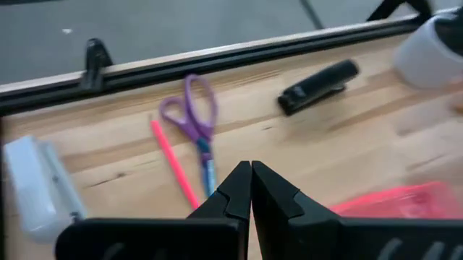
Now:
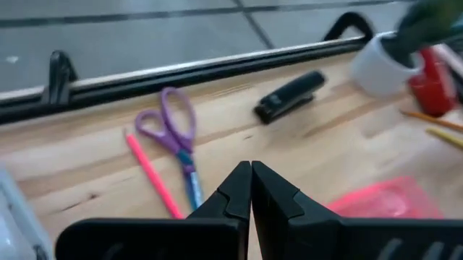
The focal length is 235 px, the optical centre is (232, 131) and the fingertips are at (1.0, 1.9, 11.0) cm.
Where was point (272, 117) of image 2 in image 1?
[294, 109]
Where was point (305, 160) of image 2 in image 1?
[325, 155]
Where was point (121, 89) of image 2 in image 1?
[149, 75]
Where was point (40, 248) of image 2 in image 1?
[78, 214]
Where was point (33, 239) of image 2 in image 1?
[71, 207]
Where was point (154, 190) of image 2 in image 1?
[173, 175]
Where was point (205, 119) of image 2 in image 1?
[229, 107]
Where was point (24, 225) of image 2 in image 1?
[66, 196]
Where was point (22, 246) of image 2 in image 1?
[61, 213]
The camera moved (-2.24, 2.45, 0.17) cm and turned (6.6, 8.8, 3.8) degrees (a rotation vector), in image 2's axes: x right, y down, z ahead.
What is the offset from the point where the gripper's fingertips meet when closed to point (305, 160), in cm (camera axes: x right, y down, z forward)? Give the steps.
Match in image 1: (325, 155)
Lens distortion: small
Without the rotation = (325, 155) rotated by (-6.6, -8.8, -3.8) degrees = (289, 176)
Shift in x = 289 − 305 = -16 px
Pixels from centre = 289 − 232 = 57 px
Depth = (focal length × move right − pixels from centre × move ahead) / shift = (235 × (-2.24) − 57 × 0.17) / (-16) = (-526.4 − 9.69) / (-16) = -536.09 / (-16) = 33.5 cm
Right of the camera = (x − centre x) × depth / focal length = (305 − 232) × 33.5 / 235 = 10.4 cm
Down from the camera = (y − centre y) × depth / focal length = (160 − 131) × 33.5 / 235 = 4.1 cm
From the fingertips = (right, down, depth) − fingertips = (10.4, 4.1, 33.5) − (1.0, 1.9, 11.0) = (9.4, 2.2, 22.5) cm
Is that point where the fingertips would close? no
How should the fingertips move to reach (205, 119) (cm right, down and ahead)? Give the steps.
Match in image 1: (229, 107)
Lens distortion: small
Without the rotation = (229, 107) rotated by (-6.6, -8.8, -3.8) degrees = (192, 136)
Shift in y = 136 − 119 = 17 px
Pixels from centre = 136 − 131 = 5 px
Depth = (focal length × move down − pixels from centre × move ahead) / shift = (235 × 2.45 − 5 × 0.17) / 17 = (575.75 − 0.85) / 17 = 574.9 / 17 = 33.8 cm
Right of the camera = (x − centre x) × depth / focal length = (205 − 232) × 33.8 / 235 = -3.9 cm
Down from the camera = (y − centre y) × depth / focal length = (119 − 131) × 33.8 / 235 = -1.7 cm
From the fingertips = (right, down, depth) − fingertips = (-3.9, -1.7, 33.8) − (1.0, 1.9, 11.0) = (-4.9, -3.6, 22.8) cm
Is that point where the fingertips would close? no
